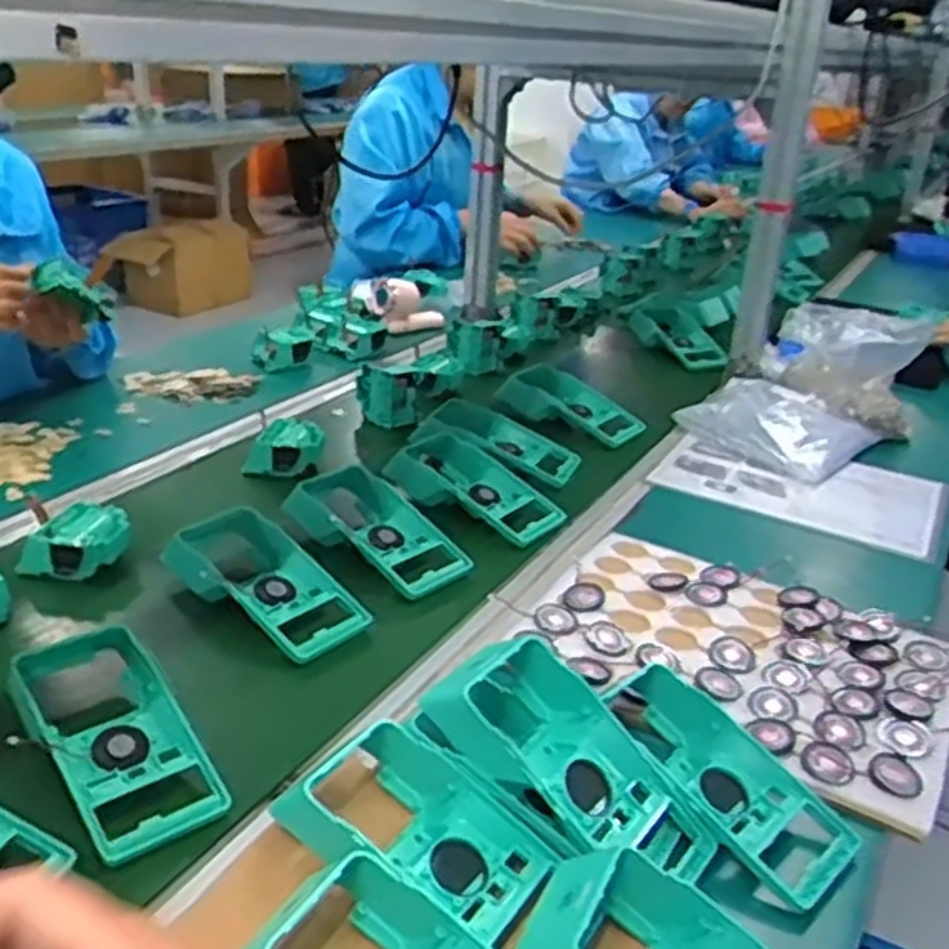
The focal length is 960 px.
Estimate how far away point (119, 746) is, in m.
0.607
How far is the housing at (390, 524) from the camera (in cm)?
90.9
